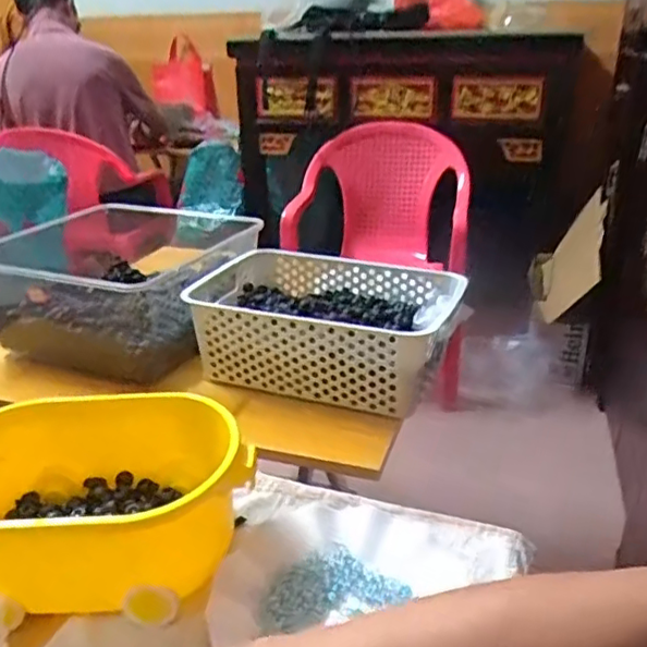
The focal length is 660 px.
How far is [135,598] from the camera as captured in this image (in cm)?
47.5

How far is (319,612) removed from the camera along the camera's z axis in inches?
18.74

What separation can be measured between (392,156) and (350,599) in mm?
1711

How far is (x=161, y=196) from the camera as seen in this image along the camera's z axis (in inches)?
82.85

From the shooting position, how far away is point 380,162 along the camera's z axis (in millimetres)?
2069

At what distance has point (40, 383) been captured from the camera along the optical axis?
85.2 centimetres

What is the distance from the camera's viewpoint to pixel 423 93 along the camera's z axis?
71.22 inches

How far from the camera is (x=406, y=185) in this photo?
2119 millimetres

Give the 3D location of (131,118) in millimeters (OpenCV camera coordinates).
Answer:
(-668, -714, 2289)

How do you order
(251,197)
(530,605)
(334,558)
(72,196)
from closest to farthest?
(530,605)
(334,558)
(72,196)
(251,197)

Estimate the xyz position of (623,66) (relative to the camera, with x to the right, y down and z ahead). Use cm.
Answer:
(65.3, -55.8, 143.2)

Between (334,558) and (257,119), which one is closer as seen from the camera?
(334,558)

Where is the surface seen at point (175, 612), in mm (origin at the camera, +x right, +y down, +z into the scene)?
(-106, 207, 472)

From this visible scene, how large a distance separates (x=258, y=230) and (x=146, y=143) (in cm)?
172.8

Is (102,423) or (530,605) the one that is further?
(102,423)

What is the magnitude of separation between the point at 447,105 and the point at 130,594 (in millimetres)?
1650

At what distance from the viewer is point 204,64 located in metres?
2.747

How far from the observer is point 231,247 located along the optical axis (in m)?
0.969

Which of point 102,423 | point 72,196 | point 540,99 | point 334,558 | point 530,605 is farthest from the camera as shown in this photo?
point 72,196

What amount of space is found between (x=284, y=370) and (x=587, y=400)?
1169 mm

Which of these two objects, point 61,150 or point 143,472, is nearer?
point 143,472

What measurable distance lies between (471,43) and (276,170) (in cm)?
67.8

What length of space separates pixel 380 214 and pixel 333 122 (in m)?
0.415
